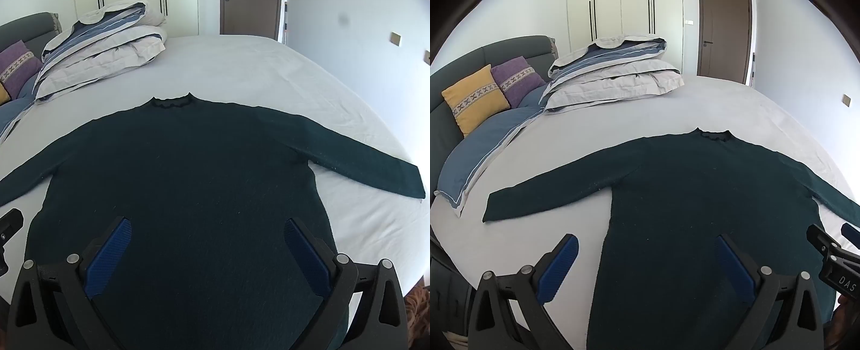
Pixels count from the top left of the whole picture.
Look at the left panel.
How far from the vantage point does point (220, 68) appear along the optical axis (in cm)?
63.3

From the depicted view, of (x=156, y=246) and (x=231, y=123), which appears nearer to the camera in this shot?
(x=156, y=246)

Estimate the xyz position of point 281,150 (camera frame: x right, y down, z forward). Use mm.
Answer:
(124, -45, 331)

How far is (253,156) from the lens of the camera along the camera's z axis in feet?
1.062

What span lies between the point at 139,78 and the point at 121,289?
675 millimetres

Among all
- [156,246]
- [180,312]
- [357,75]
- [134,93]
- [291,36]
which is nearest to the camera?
[180,312]

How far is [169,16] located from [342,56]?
193.1cm

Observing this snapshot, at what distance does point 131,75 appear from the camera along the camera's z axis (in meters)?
0.608

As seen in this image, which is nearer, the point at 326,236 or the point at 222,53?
the point at 326,236

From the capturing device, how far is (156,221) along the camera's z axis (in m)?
0.249

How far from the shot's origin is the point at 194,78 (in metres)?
0.566

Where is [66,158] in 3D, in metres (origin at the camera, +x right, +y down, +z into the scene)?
(-0.333, -0.033, 0.319)

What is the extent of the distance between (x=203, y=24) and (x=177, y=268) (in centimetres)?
258.1

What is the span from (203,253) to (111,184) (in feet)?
0.634

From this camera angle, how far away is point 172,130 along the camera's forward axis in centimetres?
37.5

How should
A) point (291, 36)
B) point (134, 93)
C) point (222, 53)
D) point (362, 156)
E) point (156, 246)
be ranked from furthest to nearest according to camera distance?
point (291, 36)
point (222, 53)
point (134, 93)
point (362, 156)
point (156, 246)

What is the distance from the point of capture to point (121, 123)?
1.284 ft

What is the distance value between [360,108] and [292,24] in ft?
7.849

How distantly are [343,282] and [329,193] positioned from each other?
0.921 feet

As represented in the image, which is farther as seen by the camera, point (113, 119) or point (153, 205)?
point (113, 119)

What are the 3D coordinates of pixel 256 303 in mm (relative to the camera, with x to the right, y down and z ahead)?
(50, 155, 181)

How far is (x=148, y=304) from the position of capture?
176 mm

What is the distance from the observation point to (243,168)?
0.308 metres
